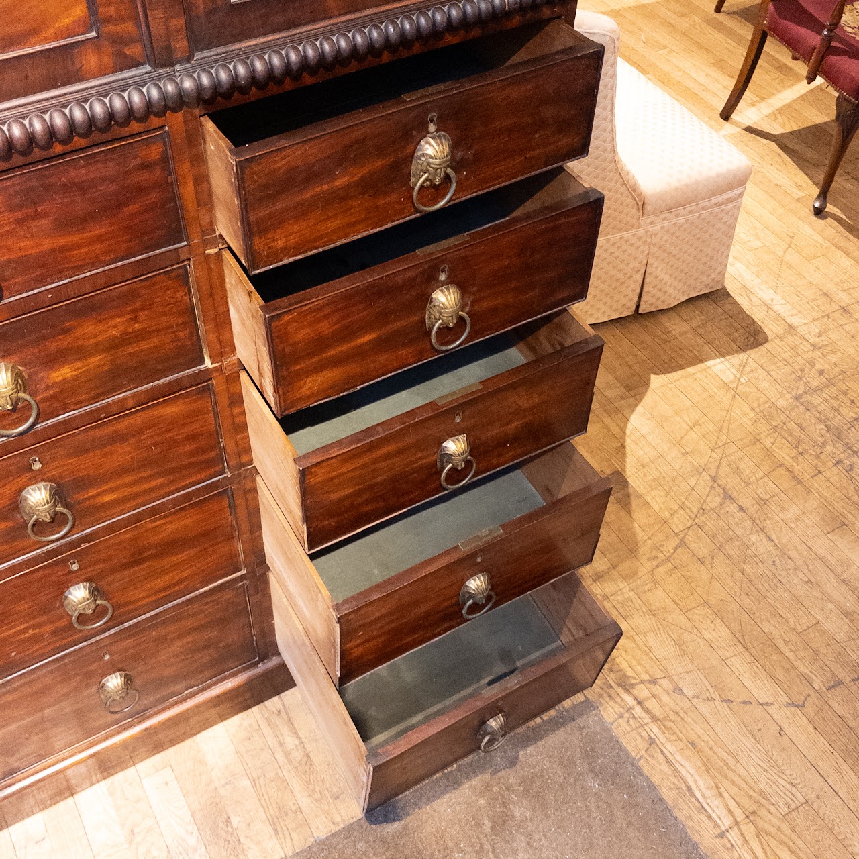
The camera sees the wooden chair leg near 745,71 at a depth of 4.69 metres.
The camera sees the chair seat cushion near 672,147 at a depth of 3.88 metres.
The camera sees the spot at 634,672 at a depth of 3.31 metres.
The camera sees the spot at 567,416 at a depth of 2.78 metres.
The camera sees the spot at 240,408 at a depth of 2.70 metres.
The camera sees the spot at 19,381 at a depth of 2.43 metres.
